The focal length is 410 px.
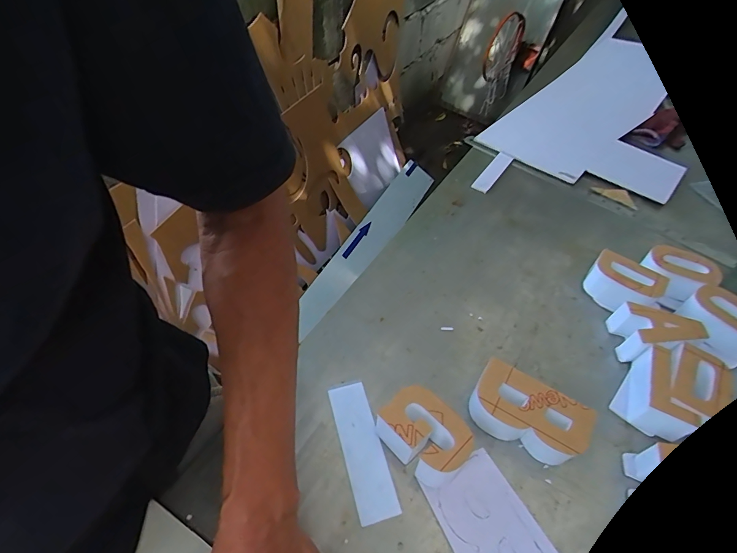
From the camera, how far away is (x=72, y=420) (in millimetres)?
231

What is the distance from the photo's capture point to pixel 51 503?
22.7 centimetres

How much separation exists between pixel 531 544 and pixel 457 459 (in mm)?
98

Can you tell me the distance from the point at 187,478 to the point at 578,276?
1.776ft

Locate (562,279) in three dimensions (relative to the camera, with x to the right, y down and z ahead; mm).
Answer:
(273, 5, 571)

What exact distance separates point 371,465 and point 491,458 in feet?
0.386

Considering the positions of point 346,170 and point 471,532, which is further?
point 346,170

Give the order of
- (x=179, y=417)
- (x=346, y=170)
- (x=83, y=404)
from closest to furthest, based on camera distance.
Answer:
(x=83, y=404) → (x=179, y=417) → (x=346, y=170)

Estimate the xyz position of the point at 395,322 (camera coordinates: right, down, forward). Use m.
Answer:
(0.033, 0.057, 0.501)

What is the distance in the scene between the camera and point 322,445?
403mm

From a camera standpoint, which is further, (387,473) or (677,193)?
(677,193)

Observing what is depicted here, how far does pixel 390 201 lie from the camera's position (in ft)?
5.812

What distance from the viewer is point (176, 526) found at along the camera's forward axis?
1.148 feet

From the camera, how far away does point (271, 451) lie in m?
0.294

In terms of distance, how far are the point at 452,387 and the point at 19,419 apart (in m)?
0.368

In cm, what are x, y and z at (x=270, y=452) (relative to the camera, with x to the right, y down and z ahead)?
(-7.1, 12.7, 29.3)

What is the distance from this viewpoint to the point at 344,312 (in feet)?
1.650

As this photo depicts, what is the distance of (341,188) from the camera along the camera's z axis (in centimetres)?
155.1

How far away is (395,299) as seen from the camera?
52.4cm

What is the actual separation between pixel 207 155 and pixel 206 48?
0.062 m

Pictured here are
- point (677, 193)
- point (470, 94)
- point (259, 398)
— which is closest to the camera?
point (259, 398)

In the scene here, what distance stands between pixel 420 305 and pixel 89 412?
36.6 cm

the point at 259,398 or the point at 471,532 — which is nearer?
the point at 259,398
